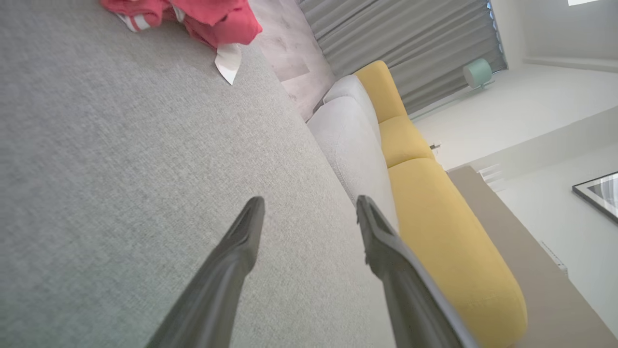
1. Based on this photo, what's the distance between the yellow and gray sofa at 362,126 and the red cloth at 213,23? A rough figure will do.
105 cm
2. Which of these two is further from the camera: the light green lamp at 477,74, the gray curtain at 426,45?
the gray curtain
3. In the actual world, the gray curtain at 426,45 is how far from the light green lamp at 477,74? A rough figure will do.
82 cm
